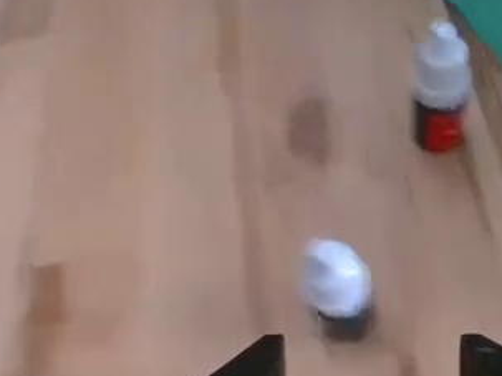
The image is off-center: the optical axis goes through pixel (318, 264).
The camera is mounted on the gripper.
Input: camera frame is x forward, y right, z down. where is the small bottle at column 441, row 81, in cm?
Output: 16.9, 3.6, -5.7
